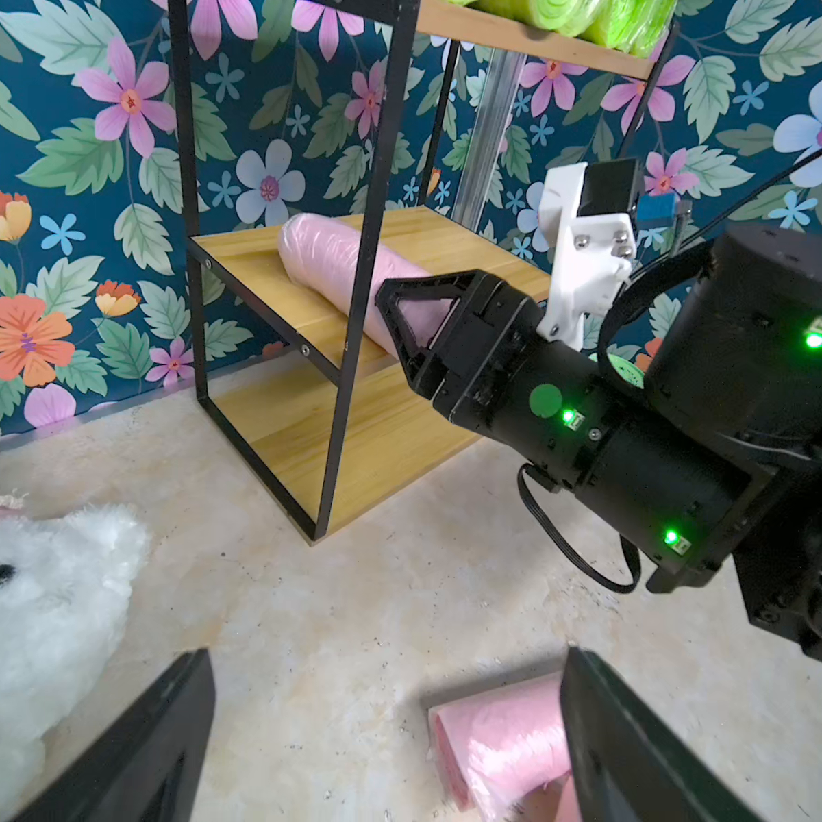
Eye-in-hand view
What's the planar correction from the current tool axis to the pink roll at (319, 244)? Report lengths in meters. 0.052 meters left / 0.043 meters up
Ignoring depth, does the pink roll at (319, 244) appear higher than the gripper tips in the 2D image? yes
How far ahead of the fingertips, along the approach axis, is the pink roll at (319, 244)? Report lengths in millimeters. 269 millimeters
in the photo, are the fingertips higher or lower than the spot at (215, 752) higher
